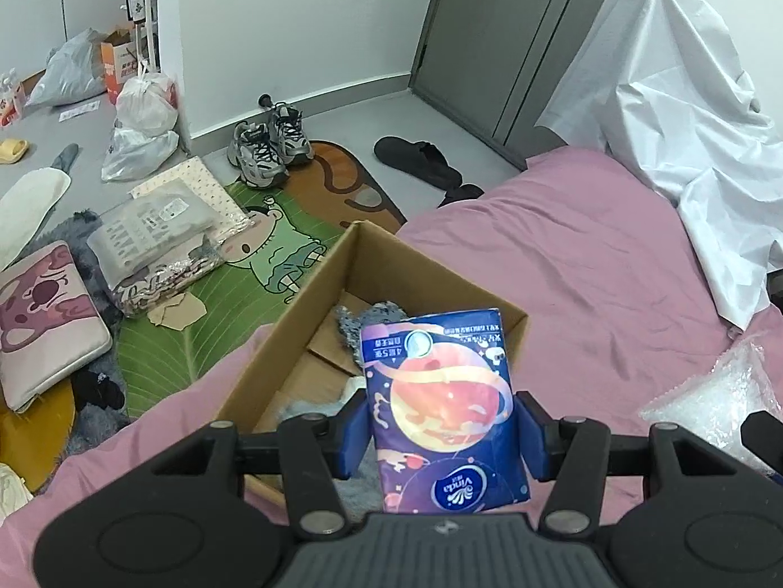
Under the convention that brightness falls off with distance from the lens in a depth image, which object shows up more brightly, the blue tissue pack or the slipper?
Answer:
The blue tissue pack.
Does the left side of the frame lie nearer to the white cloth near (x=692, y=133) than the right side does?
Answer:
No.
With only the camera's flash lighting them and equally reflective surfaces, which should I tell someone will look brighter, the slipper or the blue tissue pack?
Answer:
The blue tissue pack.
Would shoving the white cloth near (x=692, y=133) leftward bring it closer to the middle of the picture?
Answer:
Yes.
